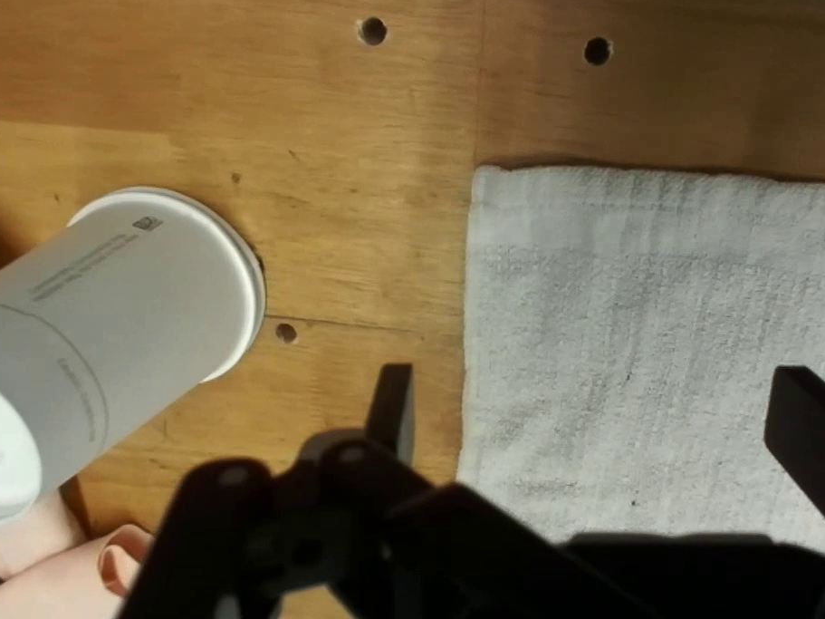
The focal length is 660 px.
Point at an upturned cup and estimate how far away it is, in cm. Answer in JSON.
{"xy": [120, 302], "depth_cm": 23.4}
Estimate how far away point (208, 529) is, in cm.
9.5
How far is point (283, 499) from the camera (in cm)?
11.1
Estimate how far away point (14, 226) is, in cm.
30.4
